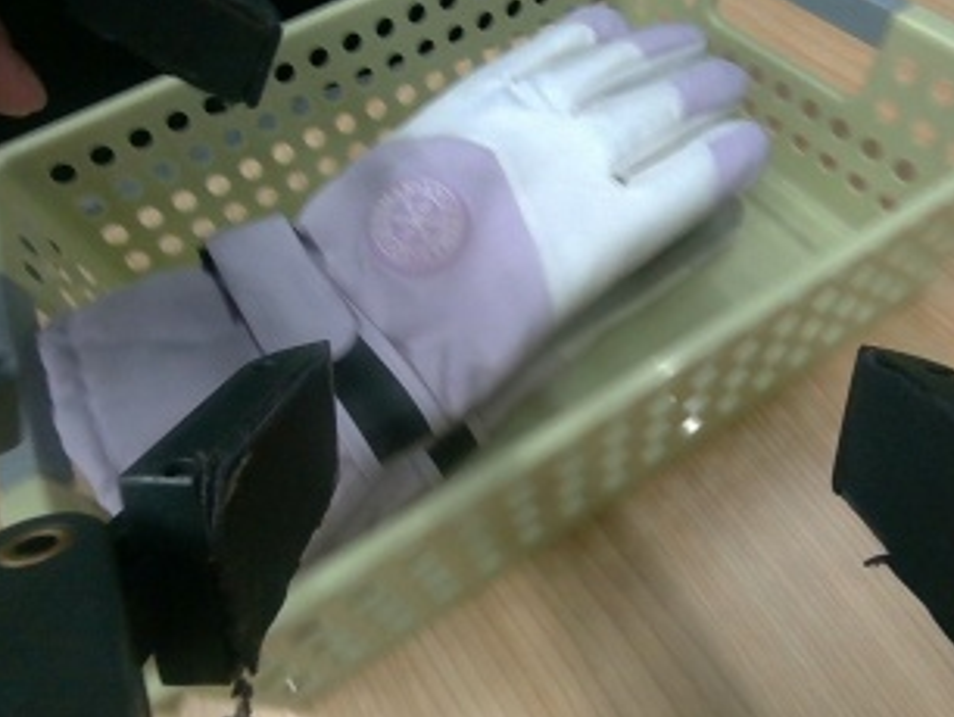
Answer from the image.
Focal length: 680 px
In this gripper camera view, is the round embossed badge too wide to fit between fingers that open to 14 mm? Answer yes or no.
yes
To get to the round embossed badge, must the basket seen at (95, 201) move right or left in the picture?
right
